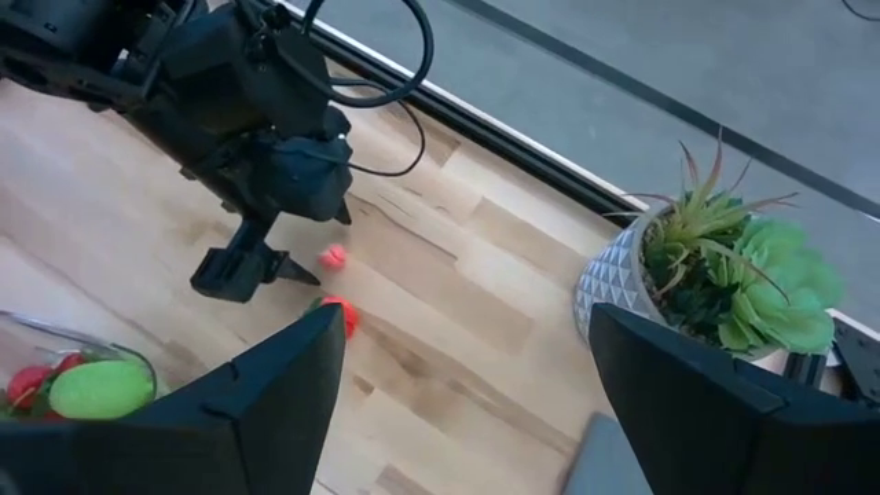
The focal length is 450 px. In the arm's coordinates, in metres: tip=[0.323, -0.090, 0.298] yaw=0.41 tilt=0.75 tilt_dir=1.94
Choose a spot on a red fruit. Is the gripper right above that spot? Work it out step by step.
Red fruit: at (29, 378)
Spot straight below the gripper: (435, 400)
Offset right in the picture ≈ -0.320 m
Offset up in the picture ≈ 0.009 m
Picture right, in the arm's axes = (cos(yaw), sin(yaw)) = (cos(0.41), sin(0.41)) = (0.917, 0.399)
Picture up, in the arm's axes = (-sin(yaw), cos(yaw)) = (-0.399, 0.917)
Move = offset right × picture right + offset up × picture up = -0.320 × (0.917, 0.399) + 0.009 × (-0.399, 0.917) = (-0.297, -0.119) m
Target = tip + move = (0.323, -0.090) + (-0.297, -0.119) = (0.026, -0.209) m
Distance to move = √((-0.297)² + (-0.119)²) = 0.320 m
Lined up (within 0.02 m)? 0.320 ≥ 0.02, so no
